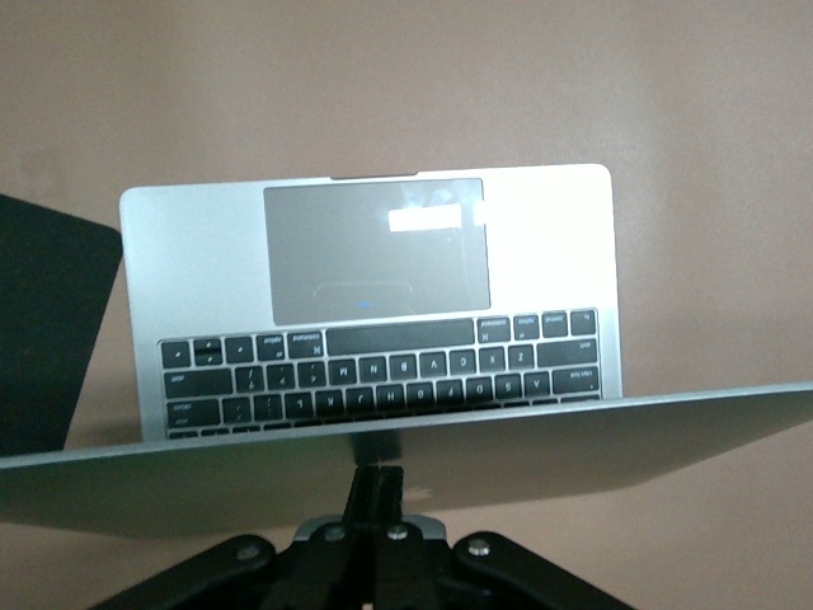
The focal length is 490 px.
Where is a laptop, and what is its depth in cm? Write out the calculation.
Position in the image: (311, 301)
Edge pixels: (131, 315), (617, 289)
Apparent size = sqrt((617 - 131)^2 + (315 - 289)^2) = 487 px
Actual size: about 30.3 cm
Distance = focal length * actual size / apparent size = 490 * 30.3 / 487 = 30.5 cm
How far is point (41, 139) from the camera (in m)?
0.292
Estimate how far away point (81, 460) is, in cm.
13.7
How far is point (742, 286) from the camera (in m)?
0.331
